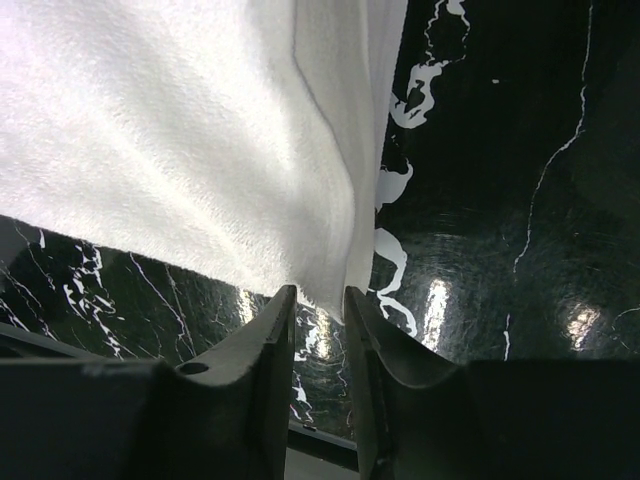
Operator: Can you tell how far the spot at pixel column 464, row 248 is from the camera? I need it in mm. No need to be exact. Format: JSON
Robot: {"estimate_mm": 150}
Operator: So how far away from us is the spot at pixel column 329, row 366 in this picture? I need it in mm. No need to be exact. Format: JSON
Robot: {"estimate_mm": 225}
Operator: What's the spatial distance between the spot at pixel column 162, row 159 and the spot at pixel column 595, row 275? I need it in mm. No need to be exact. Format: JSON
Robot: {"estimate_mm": 167}
